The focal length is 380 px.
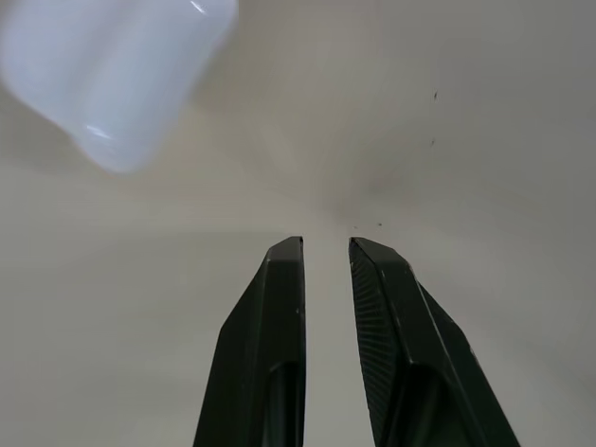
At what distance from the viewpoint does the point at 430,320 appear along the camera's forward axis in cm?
6.4

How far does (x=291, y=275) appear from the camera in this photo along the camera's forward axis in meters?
0.070

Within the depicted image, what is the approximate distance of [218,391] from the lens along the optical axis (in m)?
0.058

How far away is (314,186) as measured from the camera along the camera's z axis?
10.9cm

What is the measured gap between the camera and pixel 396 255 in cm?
8.0

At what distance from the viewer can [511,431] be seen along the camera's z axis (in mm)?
56

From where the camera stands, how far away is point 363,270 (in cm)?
8.2

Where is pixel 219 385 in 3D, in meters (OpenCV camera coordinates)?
(-0.012, 0.026, 0.059)

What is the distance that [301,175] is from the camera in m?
0.108

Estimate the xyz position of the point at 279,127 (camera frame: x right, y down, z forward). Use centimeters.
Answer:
(-0.5, -2.7, 10.5)

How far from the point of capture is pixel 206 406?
57 millimetres
